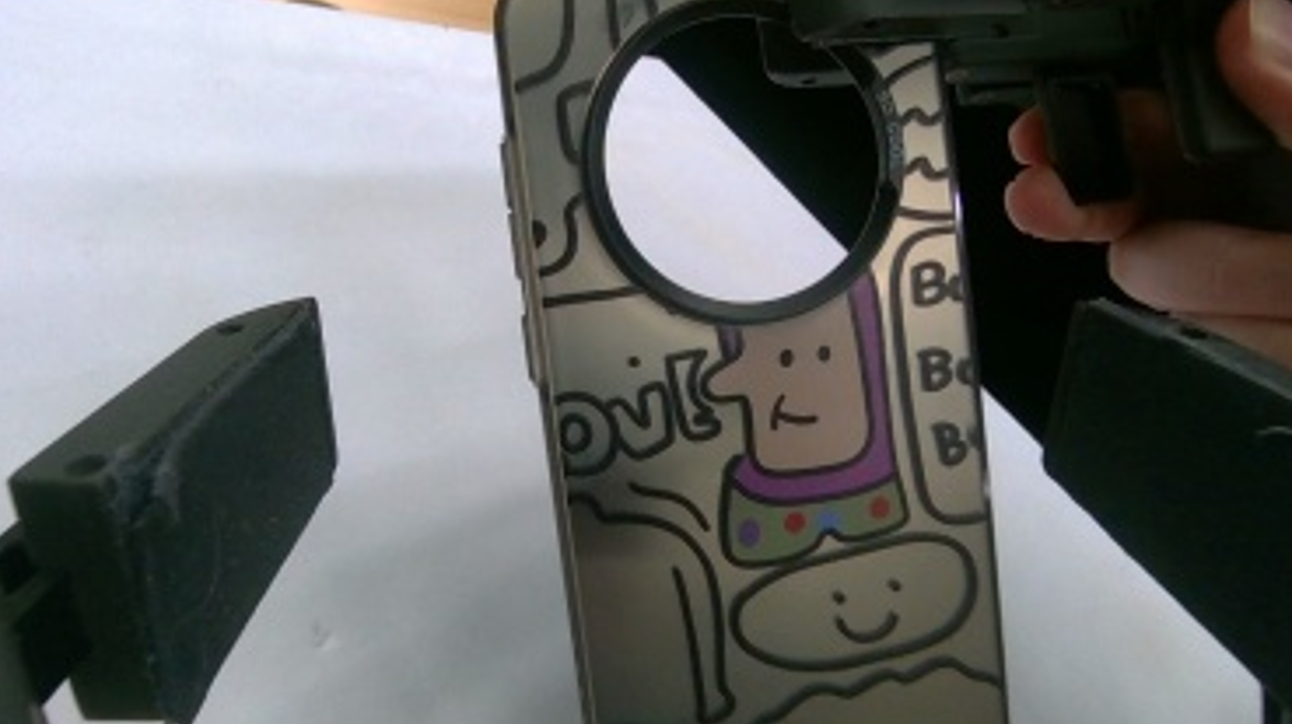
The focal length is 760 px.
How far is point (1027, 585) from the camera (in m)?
0.325
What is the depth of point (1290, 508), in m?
0.065
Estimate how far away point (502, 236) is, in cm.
29.9
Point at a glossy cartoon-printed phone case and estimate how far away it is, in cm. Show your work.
Pixel: (765, 424)
Edges: (537, 381), (968, 329)
Span in pixels = √((968 − 537)² + (381 − 329)²) = 434 px
True span ≈ 7.8 cm
Depth = focal length × true span ÷ span in pixels = 760 × 7.8 ÷ 434 = 13.7 cm
